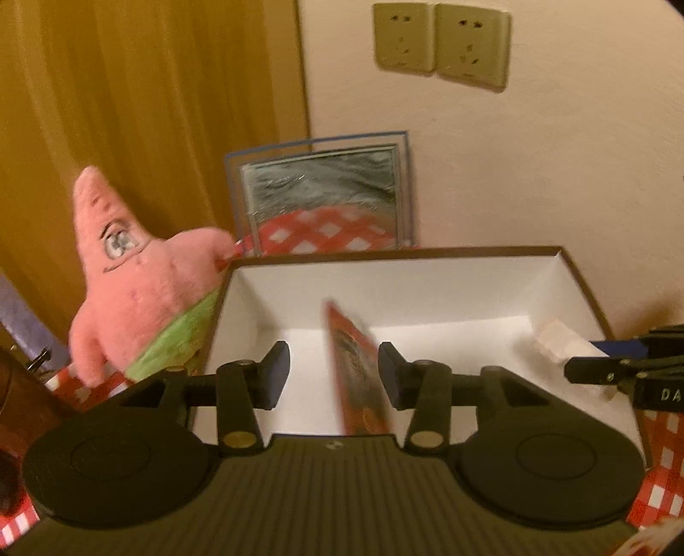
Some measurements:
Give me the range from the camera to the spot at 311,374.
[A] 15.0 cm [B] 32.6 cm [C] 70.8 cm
B
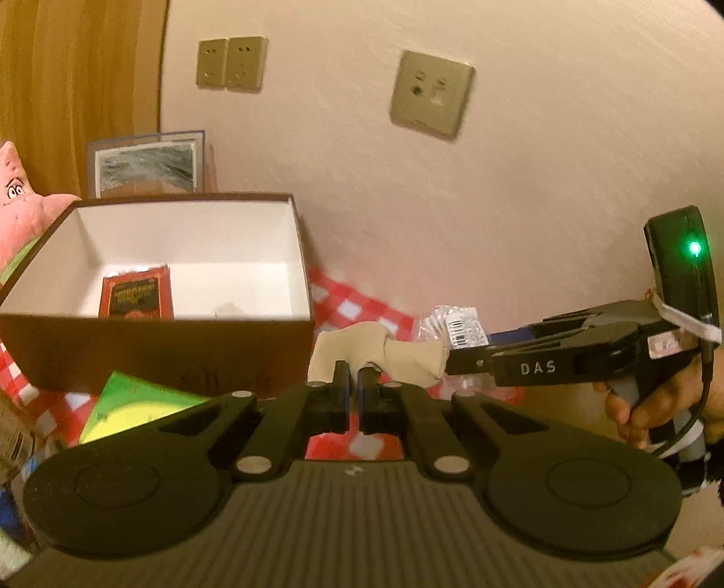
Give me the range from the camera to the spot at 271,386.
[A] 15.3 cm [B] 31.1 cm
B
